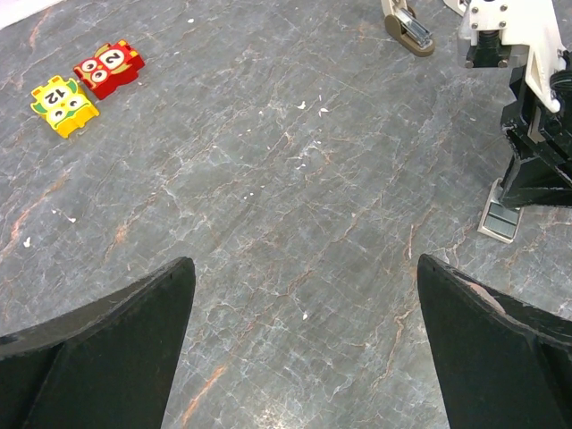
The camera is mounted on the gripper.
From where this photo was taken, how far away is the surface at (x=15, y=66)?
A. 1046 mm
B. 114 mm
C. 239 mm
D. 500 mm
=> D
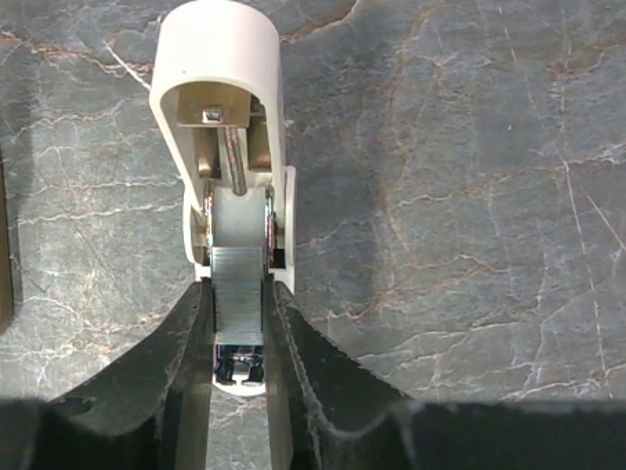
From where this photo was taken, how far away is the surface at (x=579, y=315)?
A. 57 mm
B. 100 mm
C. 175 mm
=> C
